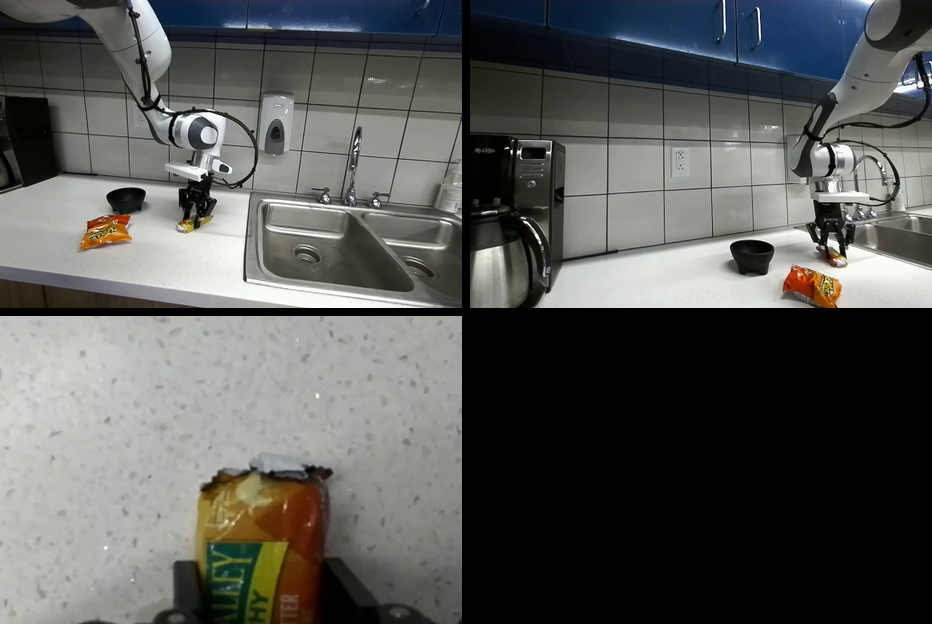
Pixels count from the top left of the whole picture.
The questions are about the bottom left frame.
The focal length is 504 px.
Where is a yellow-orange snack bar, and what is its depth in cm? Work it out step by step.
Position in the image: (264, 522)
Opposite edges: (200, 576), (320, 583)
Size in the image = sqrt((320 - 200)**2 + (583 - 576)**2) = 120 px
Physical size ~ 3.7 cm
Distance from the camera = focal length * physical size / size in the image = 504 * 3.7 / 120 = 15.5 cm
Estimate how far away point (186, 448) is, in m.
0.176
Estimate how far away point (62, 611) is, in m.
0.180
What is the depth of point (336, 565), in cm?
15.8
